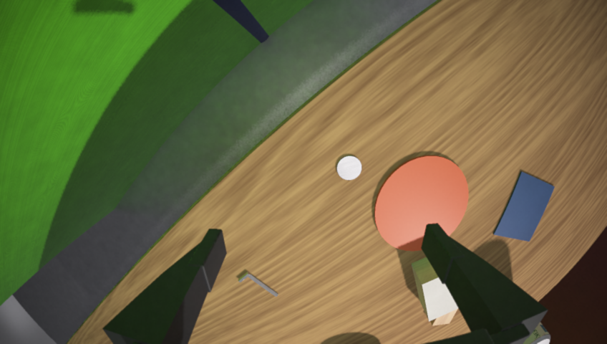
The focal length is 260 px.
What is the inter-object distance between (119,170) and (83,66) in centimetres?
65.9

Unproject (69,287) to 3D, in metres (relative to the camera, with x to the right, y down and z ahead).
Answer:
(-1.972, 0.976, 1.454)

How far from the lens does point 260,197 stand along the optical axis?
0.787 feet

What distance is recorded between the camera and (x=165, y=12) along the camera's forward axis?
0.34 meters

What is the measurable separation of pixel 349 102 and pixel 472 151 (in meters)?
0.13

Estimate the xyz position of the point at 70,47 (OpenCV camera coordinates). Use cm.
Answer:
(-30.2, -16.1, 22.0)

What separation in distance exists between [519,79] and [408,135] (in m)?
0.15

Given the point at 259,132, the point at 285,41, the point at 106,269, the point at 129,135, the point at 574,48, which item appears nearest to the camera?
the point at 574,48

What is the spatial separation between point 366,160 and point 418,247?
0.11 metres

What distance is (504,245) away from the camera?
256 millimetres

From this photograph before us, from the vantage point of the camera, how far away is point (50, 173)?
37.8cm

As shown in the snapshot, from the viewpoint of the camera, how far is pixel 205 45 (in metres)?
0.59

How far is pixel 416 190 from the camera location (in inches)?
9.07

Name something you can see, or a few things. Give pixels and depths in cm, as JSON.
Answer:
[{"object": "coaster", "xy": [420, 201], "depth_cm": 23.4}, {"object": "hex key", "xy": [258, 282], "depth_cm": 26.7}, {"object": "tile", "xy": [524, 208], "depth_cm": 23.7}, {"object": "coin", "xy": [348, 168], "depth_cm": 22.7}, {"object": "block", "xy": [431, 291], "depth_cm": 23.0}]

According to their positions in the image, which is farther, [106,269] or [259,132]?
[106,269]

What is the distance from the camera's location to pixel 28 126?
0.779 feet

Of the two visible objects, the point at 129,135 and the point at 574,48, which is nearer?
the point at 574,48

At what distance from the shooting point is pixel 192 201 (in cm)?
115.0
